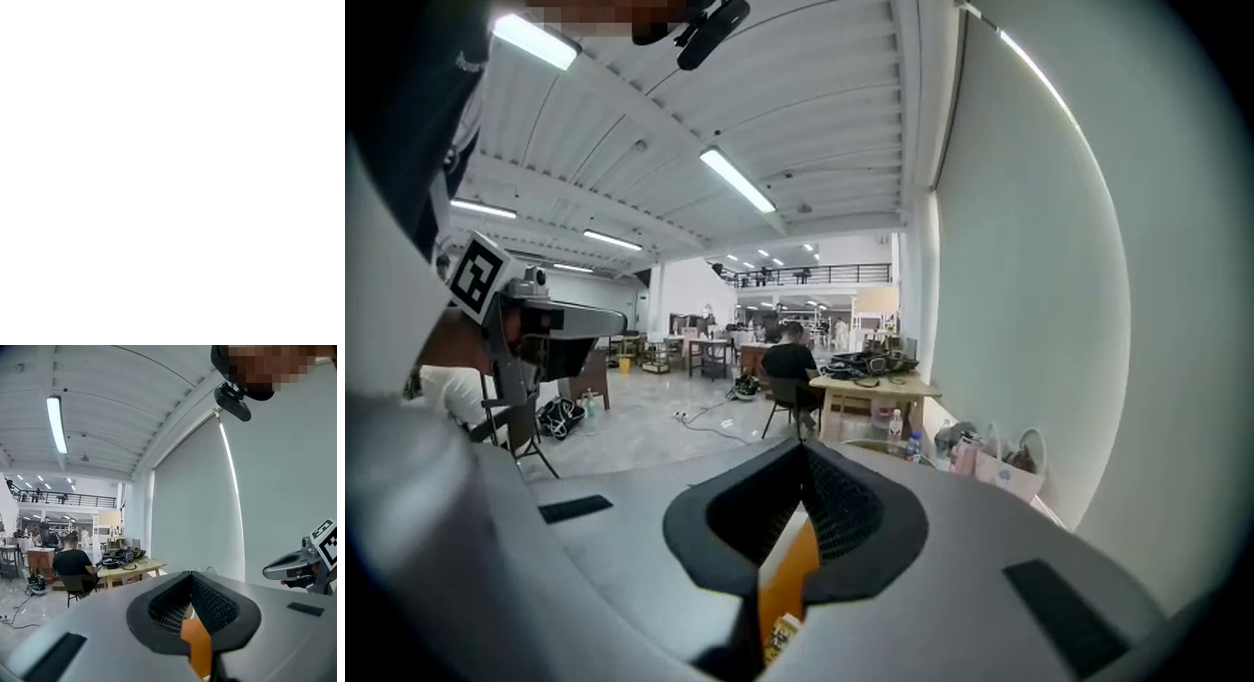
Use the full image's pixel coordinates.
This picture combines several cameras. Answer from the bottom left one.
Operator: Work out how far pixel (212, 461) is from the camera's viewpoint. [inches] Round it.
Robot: 42 inches.
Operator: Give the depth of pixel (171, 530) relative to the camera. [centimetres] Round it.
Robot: 162 centimetres.
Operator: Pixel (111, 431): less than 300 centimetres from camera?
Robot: Yes.
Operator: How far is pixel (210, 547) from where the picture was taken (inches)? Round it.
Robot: 41 inches.
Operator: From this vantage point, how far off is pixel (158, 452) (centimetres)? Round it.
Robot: 195 centimetres.
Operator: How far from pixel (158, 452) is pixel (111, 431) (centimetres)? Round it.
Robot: 94 centimetres.
